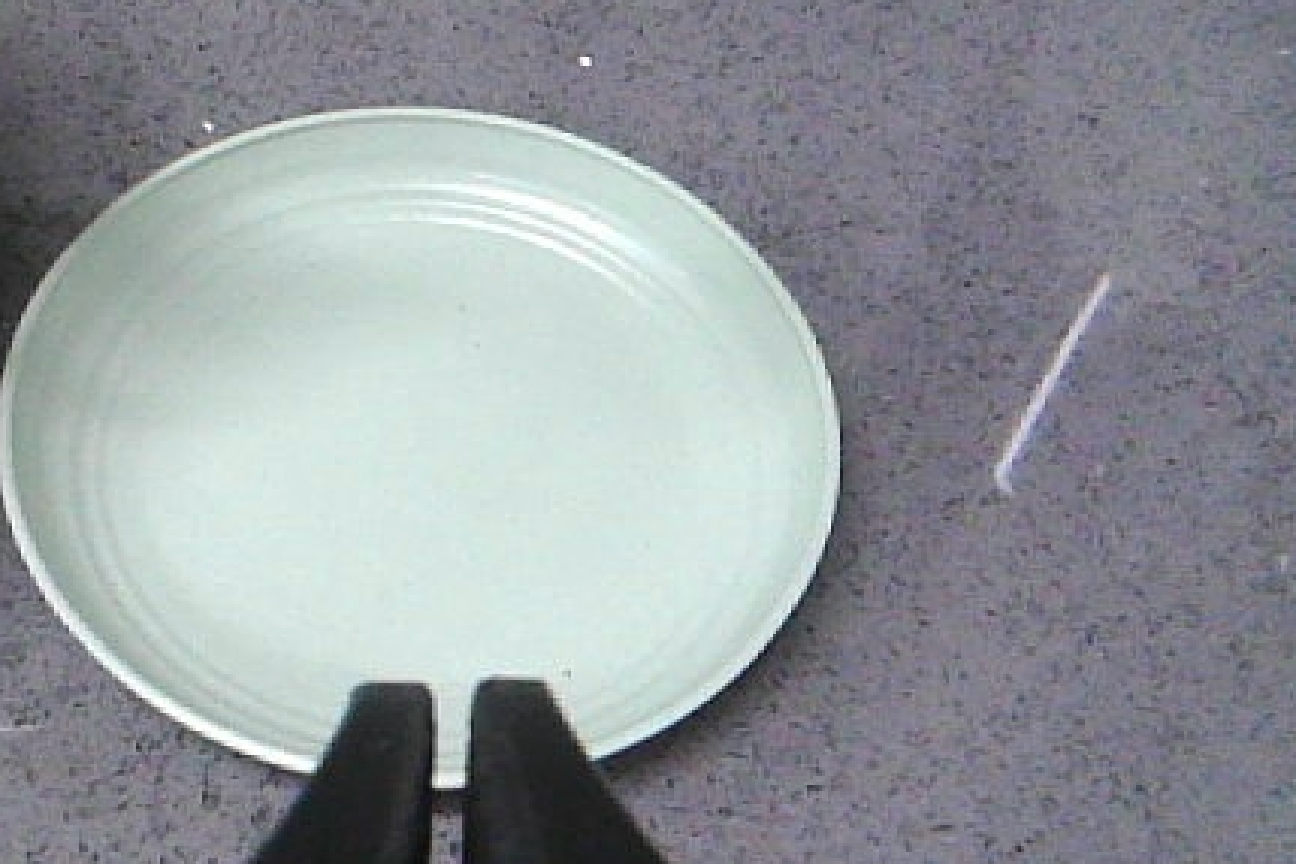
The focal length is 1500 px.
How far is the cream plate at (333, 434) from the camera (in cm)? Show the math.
True span ~ 19.4 cm
Endpoints: (0, 395), (833, 495)
Span in pixels = sqrt((833 - 0)**2 + (495 - 395)**2) = 839 px
Distance from the camera = focal length * true span / span in pixels = 1500 * 19.4 / 839 = 34.7 cm
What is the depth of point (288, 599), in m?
0.343
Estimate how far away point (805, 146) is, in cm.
46.0
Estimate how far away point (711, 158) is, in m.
0.453
